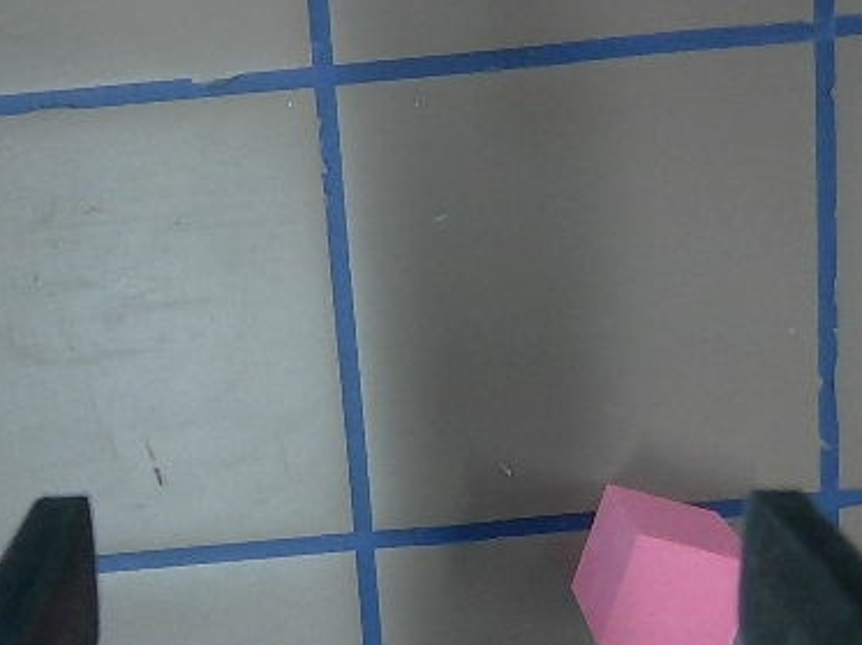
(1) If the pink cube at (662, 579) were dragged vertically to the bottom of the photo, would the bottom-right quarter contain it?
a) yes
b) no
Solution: a)
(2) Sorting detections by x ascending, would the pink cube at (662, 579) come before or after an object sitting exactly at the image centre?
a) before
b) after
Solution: b)
